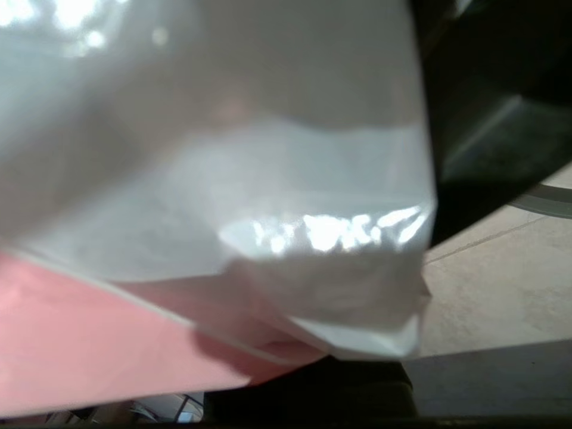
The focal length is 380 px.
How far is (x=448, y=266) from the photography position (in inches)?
18.05

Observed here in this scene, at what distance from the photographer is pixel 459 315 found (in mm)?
513

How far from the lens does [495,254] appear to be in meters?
0.417

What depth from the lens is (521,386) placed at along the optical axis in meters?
0.568

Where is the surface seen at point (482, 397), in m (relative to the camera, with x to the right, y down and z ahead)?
(0.309, 0.290, 0.639)

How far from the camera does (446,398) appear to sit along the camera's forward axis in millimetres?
686

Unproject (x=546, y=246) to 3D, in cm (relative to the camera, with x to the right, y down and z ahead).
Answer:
(24.2, 3.1, 38.3)

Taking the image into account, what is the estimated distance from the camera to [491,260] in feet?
1.394

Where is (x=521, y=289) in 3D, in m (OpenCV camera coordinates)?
(0.251, 0.081, 0.436)

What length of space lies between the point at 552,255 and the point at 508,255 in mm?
36

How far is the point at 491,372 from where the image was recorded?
1.889ft

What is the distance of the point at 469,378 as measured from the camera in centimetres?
61.2

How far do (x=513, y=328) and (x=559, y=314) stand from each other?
5.9cm

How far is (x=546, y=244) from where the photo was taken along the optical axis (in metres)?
0.381

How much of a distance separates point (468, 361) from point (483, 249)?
0.811ft
